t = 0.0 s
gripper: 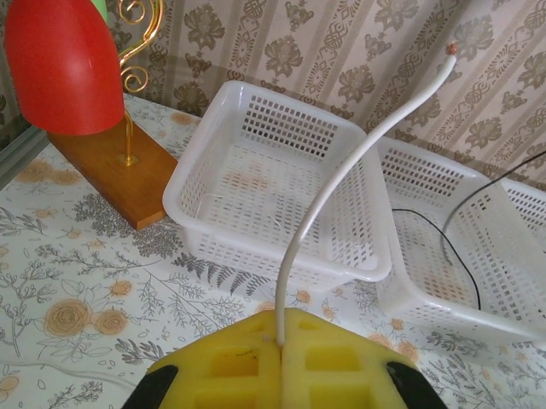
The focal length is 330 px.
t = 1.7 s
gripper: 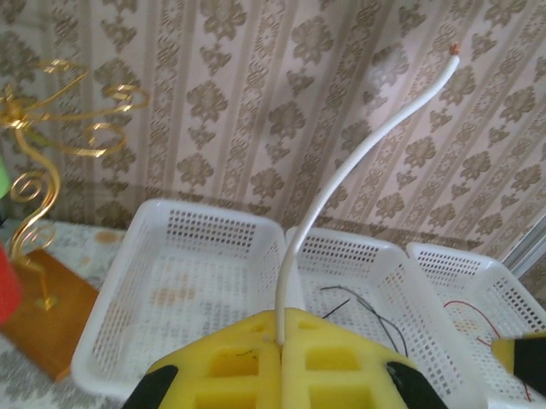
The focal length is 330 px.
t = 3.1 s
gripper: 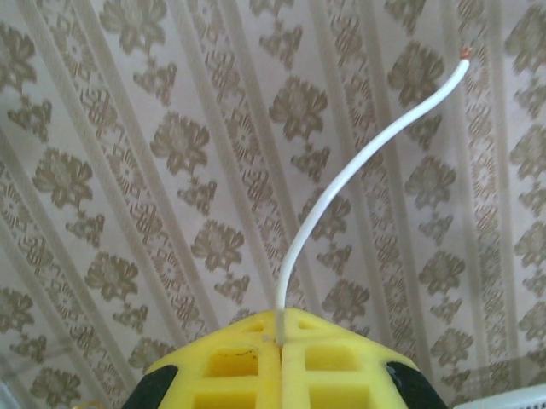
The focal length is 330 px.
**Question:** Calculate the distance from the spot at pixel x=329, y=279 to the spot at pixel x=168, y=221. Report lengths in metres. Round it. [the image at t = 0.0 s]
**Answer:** 0.23 m.

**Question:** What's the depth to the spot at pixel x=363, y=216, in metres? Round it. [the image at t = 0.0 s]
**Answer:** 0.46 m.

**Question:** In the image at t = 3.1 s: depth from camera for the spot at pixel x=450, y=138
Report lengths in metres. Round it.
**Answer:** 0.41 m.

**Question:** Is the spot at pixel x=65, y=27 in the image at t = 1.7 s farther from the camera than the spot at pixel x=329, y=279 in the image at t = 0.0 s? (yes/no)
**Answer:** Yes.

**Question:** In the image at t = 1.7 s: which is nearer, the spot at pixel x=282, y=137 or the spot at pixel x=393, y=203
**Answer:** The spot at pixel x=282, y=137.

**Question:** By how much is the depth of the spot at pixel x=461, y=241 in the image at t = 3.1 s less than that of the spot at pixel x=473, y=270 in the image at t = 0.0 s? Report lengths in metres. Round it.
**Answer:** 0.12 m.

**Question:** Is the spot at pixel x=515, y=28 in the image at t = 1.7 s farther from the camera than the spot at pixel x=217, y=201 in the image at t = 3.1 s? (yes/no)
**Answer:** Yes.

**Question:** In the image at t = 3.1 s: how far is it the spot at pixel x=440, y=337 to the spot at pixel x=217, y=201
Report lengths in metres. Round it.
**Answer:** 0.39 m.

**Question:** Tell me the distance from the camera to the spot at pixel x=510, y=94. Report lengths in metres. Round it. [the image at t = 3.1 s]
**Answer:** 0.40 m.

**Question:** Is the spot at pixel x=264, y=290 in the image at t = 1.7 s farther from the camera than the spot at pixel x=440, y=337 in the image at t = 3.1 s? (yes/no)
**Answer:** Yes.

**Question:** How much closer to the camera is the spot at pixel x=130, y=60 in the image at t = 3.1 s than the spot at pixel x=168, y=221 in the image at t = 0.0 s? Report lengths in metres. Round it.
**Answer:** 0.10 m.

